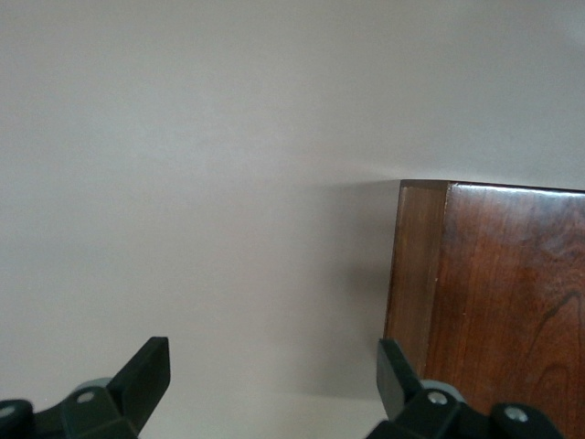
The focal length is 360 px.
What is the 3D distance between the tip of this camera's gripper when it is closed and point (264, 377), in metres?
0.545

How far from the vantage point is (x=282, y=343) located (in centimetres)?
64.9

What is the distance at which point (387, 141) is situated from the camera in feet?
1.962

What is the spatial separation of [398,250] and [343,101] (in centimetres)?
26.4

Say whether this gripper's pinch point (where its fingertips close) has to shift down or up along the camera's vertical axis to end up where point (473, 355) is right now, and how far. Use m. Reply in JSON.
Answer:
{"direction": "down", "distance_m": 0.094}

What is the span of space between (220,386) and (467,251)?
0.508m

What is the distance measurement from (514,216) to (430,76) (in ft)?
0.990

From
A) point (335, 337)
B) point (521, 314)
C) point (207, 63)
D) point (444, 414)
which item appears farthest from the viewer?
point (335, 337)

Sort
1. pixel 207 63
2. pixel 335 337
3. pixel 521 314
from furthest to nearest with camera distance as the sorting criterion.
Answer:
pixel 335 337 → pixel 207 63 → pixel 521 314

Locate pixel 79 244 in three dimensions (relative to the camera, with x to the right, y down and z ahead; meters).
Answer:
(-0.395, 0.039, 0.641)

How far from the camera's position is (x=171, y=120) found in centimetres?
60.8

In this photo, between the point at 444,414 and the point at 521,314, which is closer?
the point at 444,414

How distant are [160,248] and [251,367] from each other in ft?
0.906

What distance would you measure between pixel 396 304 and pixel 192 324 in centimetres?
36.6

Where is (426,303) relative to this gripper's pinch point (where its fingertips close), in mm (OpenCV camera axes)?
(172, 36, 272)

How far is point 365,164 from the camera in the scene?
60.4 centimetres

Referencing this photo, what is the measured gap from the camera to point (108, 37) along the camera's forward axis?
59.5 cm

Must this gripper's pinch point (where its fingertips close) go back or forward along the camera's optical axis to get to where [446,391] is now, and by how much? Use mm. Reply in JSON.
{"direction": "back", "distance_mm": 23}

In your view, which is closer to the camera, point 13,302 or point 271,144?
point 271,144

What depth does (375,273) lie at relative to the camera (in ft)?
2.054

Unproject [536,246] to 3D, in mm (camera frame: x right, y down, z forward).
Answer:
(272, 26, 397)

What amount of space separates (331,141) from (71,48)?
47.1cm

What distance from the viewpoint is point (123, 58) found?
0.598 m

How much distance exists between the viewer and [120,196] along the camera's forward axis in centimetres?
62.8

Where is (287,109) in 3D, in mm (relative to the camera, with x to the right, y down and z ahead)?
(-13, -193, 598)

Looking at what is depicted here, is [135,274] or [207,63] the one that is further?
[135,274]

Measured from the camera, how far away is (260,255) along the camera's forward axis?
631 mm
